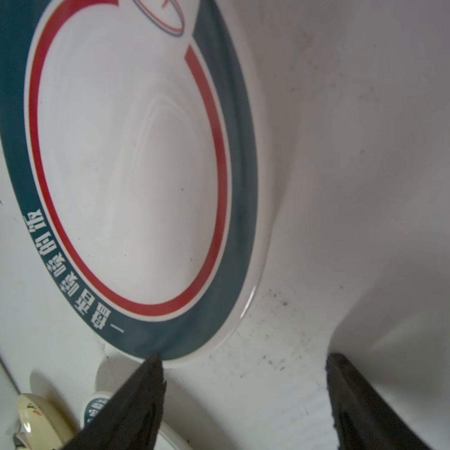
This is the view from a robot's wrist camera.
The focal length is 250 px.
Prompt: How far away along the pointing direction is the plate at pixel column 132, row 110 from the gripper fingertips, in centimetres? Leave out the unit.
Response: 5.5

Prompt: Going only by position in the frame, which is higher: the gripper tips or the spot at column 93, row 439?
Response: the gripper tips

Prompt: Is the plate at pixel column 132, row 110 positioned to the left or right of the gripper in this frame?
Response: left

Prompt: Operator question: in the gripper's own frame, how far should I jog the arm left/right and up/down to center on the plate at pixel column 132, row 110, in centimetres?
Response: 4.6 left, 7.9 up

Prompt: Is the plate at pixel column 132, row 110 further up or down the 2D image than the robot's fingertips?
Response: up

